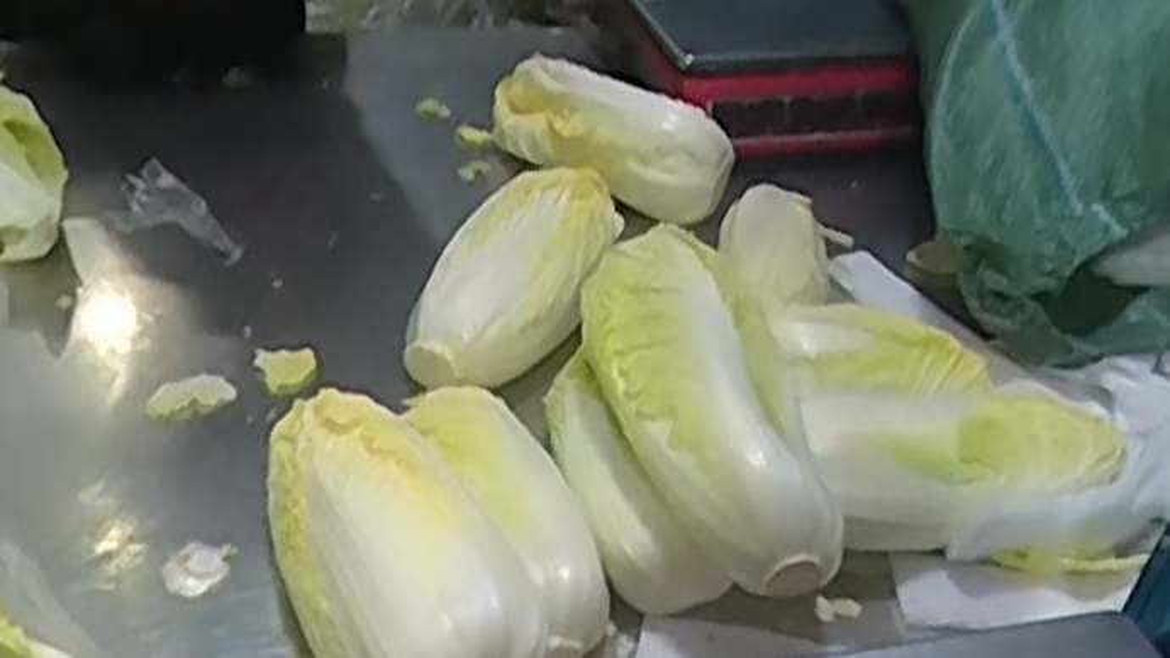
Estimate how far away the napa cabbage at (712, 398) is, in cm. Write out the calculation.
Edge pixels: (629, 238), (805, 593)
Physical size: about 23.0 cm
Size in pixels = sqrt((805 - 629)^2 + (593 - 238)^2) = 396 px
Focal length: about 1240 px
Distance = focal length * physical size / size in pixels = 1240 * 23.0 / 396 = 72.0 cm
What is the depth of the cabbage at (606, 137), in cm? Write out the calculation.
Edge pixels: (497, 84), (726, 187)
Physical size: about 22.1 cm
Size in pixels = sqrt((726 - 497)^2 + (187 - 84)^2) = 251 px
Distance = focal length * physical size / size in pixels = 1240 * 22.1 / 251 = 109.2 cm
